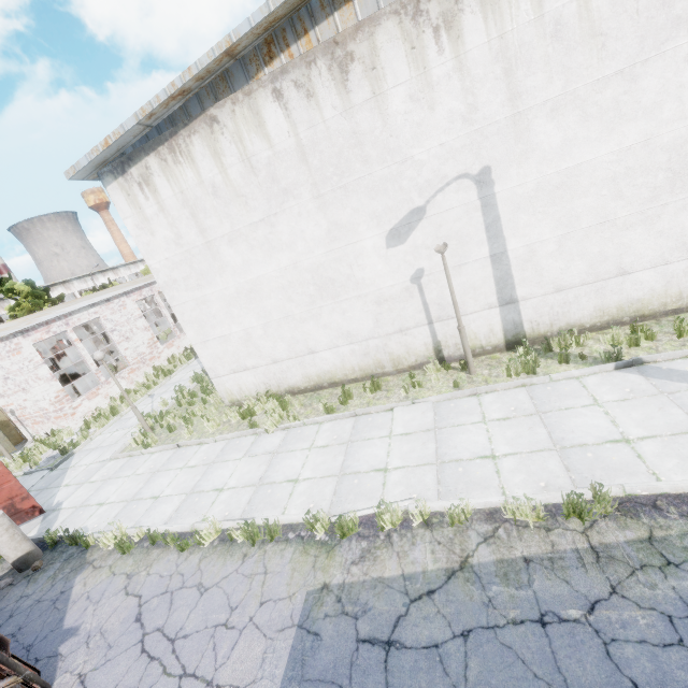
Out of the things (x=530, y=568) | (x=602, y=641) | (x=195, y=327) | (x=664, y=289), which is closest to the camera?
(x=602, y=641)

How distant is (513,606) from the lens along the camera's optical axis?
402cm

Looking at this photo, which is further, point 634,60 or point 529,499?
point 634,60

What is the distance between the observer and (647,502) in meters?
4.53

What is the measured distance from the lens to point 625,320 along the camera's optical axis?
27.1ft

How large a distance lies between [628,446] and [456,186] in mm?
6037

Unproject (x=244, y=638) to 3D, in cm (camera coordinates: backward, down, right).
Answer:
(-477, 408, -138)

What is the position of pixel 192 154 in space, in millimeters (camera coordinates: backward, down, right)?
(-8711, -4805, -3825)

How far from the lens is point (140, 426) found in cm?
1300

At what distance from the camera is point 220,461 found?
9.16 m

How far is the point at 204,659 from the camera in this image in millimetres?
4695

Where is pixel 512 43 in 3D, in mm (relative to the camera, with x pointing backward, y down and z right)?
(-6629, -5790, 3242)

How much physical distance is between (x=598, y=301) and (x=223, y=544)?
9783mm

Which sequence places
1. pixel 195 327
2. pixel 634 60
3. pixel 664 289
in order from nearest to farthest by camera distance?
pixel 634 60
pixel 664 289
pixel 195 327

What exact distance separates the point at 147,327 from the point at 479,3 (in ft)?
71.4

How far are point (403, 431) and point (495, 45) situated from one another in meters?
7.97

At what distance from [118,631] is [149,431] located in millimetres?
7499

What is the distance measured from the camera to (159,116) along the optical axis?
831cm

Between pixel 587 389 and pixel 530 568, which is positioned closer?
pixel 530 568

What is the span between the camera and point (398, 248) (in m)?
8.65

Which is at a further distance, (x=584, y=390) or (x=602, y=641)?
(x=584, y=390)

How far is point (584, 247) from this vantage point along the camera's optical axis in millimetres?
7812

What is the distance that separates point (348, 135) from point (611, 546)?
28.5ft
